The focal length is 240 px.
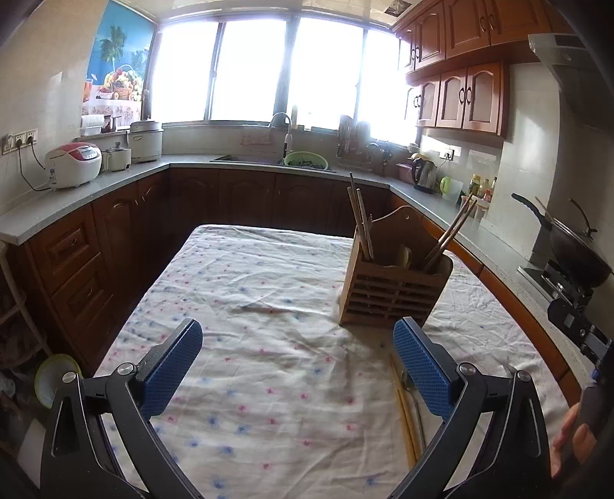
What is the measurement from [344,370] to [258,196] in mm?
1285

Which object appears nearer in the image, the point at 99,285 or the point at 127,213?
the point at 99,285

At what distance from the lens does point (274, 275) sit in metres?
0.448

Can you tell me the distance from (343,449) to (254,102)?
2.264 m

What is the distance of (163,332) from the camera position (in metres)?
0.283

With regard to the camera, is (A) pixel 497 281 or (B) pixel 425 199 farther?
(B) pixel 425 199

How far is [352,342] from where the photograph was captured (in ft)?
1.039

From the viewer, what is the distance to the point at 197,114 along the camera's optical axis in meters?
1.803

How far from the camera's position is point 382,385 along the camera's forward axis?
25.3 centimetres

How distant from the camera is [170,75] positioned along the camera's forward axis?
157.5cm

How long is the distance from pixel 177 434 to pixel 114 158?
1.436 m

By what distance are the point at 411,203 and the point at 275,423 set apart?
1158mm

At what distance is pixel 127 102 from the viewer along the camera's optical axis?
137.4 cm

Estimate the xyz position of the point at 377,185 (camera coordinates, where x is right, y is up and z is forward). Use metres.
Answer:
(0.512, 0.413, 1.374)

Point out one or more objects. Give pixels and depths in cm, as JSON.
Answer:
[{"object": "green bowl", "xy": [306, 159], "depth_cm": 165.3}, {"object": "desk", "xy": [268, 384], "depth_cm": 24.7}]

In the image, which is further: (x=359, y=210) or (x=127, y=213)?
(x=127, y=213)

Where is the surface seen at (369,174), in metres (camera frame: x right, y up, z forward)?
(0.536, 0.562, 1.600)

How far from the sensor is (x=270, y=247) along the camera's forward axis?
0.546m
